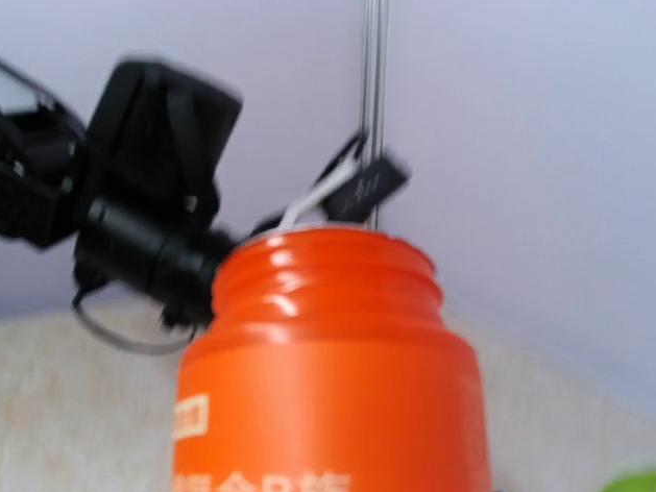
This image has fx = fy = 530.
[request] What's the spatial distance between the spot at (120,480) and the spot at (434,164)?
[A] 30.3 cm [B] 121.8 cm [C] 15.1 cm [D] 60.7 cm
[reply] D
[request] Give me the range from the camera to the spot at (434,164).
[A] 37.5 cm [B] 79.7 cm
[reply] B
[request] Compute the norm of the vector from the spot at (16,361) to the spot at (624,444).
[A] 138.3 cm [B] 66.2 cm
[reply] B
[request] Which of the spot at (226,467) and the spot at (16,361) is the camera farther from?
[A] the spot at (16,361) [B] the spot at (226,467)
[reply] A
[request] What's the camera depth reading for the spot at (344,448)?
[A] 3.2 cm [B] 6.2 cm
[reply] B
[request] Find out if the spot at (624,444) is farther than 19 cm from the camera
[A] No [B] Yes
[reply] B
